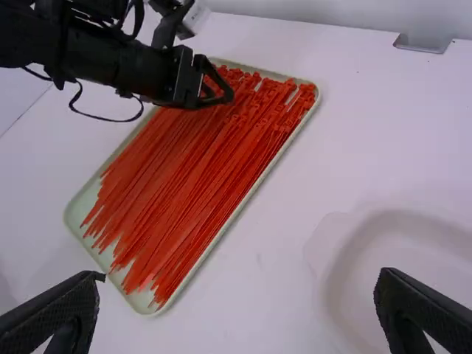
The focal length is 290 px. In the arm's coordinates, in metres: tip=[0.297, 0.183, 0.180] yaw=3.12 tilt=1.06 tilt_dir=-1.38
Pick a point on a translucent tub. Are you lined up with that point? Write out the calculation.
Translucent tub: at (398, 250)
Spot straight below the gripper: (320, 335)
Offset right in the picture: about 0.085 m
Offset up in the picture: about 0.069 m
Picture right, in the arm's axes = (cos(yaw), sin(yaw)) = (cos(3.12), sin(3.12)) = (-1.000, 0.022)
Picture up, in the arm's axes = (-sin(yaw), cos(yaw)) = (-0.022, -1.000)
Move = offset right * picture right + offset up * picture up = 0.085 * (-1.000, 0.022) + 0.069 * (-0.022, -1.000) = (-0.087, -0.067) m
New position = tip + move = (0.297, 0.183) + (-0.087, -0.067) = (0.210, 0.116) m
Distance to move = sqrt((-0.087)^2 + (-0.067)^2) = 0.110 m
Lined up (within 0.02 m)? 0.110 >= 0.02, so no
